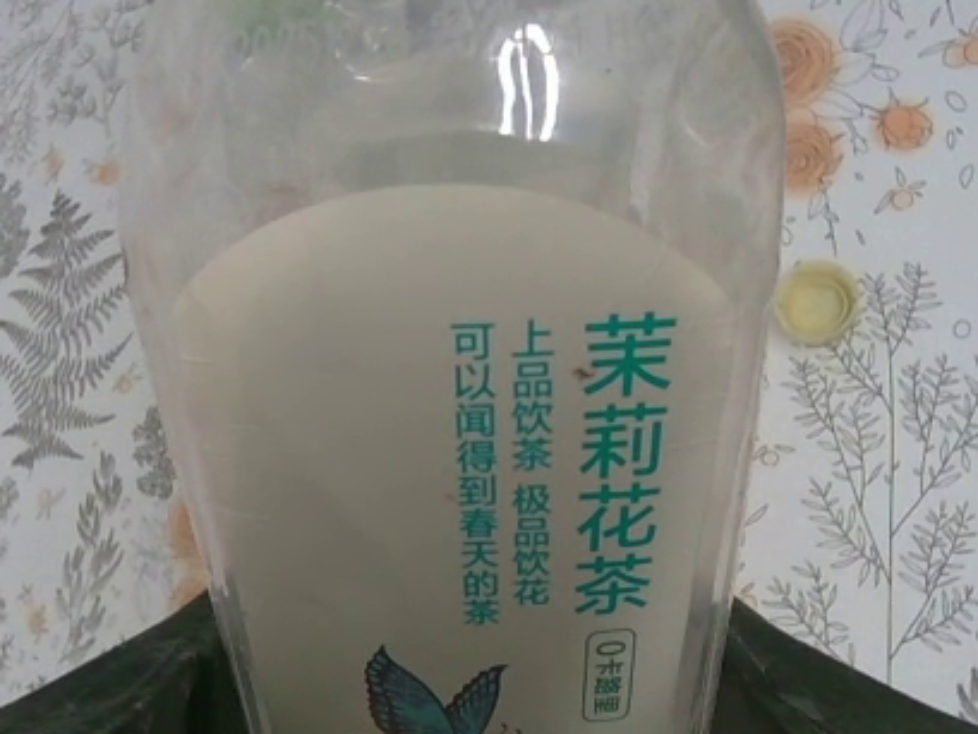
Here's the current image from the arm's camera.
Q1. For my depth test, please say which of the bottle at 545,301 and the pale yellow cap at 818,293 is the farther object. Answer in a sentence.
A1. As for the bottle at 545,301 and the pale yellow cap at 818,293, the farther away is the pale yellow cap.

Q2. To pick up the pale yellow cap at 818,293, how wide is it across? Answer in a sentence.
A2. The span of the pale yellow cap at 818,293 from edge to edge is 3.0 cm.

